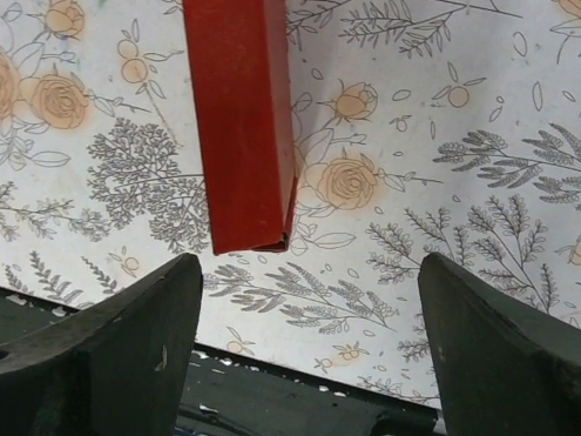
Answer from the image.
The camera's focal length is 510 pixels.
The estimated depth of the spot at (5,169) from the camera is 269 millimetres.
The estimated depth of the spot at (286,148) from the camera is 201 millimetres.
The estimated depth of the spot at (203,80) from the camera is 150 millimetres.
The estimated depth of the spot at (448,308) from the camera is 115 millimetres.
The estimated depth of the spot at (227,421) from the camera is 309 millimetres.
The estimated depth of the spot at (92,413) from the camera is 79 millimetres.
